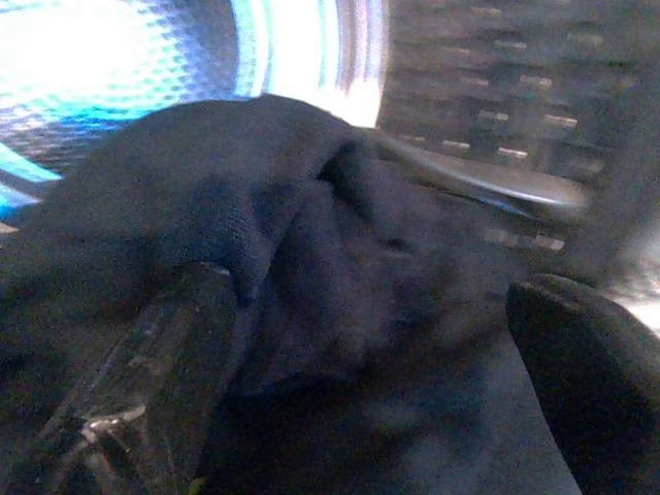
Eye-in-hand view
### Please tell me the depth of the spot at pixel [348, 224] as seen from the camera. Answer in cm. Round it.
14 centimeters

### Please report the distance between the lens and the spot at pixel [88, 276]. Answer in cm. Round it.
10 centimeters

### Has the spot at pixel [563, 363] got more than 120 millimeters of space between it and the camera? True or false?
false

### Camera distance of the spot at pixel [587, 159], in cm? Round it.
29 centimeters

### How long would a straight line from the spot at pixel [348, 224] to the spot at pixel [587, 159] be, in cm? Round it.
24 centimeters

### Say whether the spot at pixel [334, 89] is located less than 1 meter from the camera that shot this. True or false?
true

